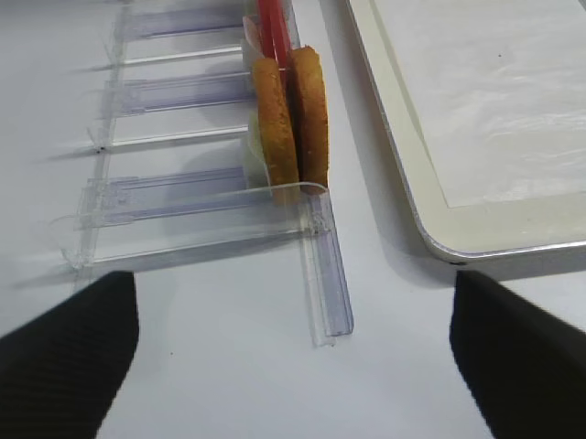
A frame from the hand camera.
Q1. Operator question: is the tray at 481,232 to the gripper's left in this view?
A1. no

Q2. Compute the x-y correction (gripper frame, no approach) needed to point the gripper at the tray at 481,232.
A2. Go 0.130 m to the right and 0.066 m down.

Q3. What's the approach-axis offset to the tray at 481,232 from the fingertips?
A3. Close to 0.178 m.

